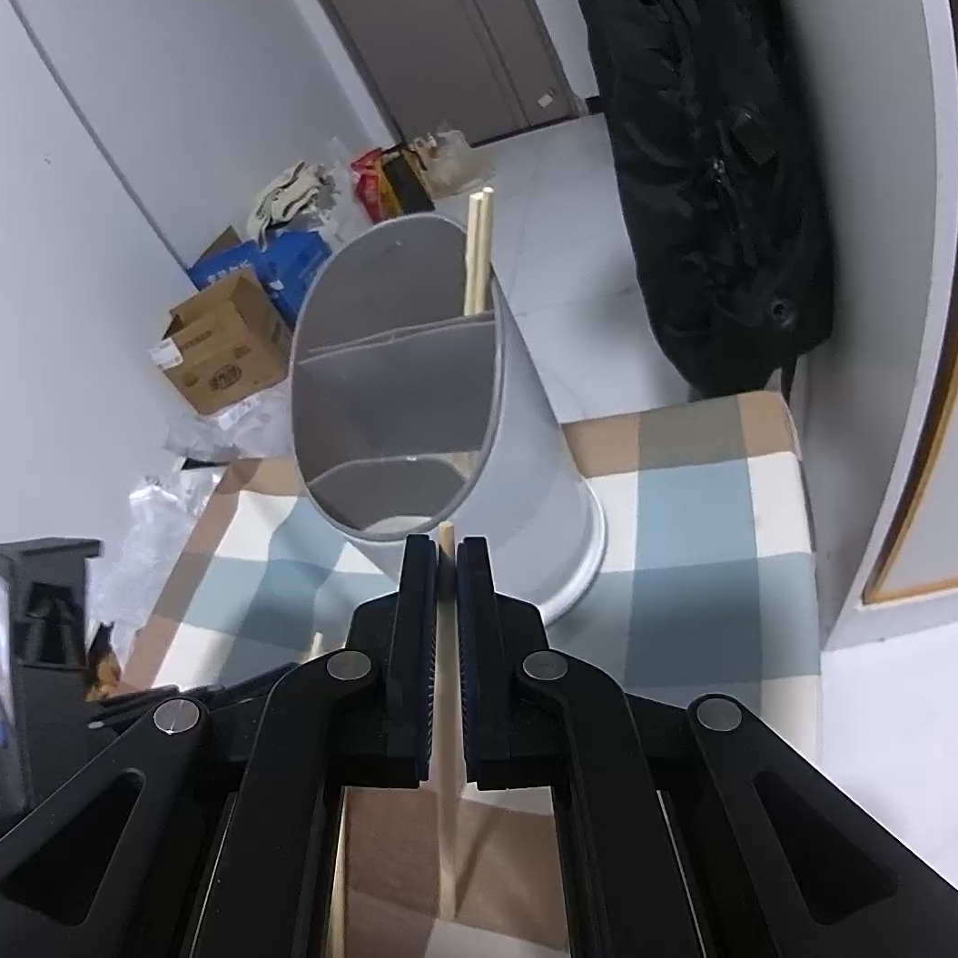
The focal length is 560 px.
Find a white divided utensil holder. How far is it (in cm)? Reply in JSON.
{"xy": [424, 419], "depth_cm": 25.1}
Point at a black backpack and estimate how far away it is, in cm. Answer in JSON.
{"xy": [722, 197], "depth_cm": 32.8}
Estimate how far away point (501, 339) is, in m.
0.196
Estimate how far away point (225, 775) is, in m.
0.060
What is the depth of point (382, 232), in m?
0.242
